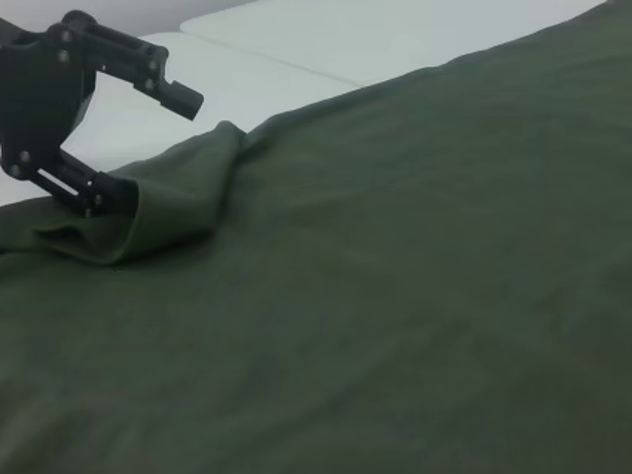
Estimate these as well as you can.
Now determine: the point at (512, 187) or the point at (429, 137), which is farther from the camera? -> the point at (429, 137)
Give me the range from the camera to the point at (174, 320). -> approx. 402 millimeters
How far is the point at (473, 303) away from the point at (481, 75)? -> approx. 319 millimeters
Can you tell how far the point at (142, 312) is from the camera? -> approx. 409 millimeters
What margin of depth does the point at (481, 75) have over the point at (473, 303)? -> approx. 276 millimeters
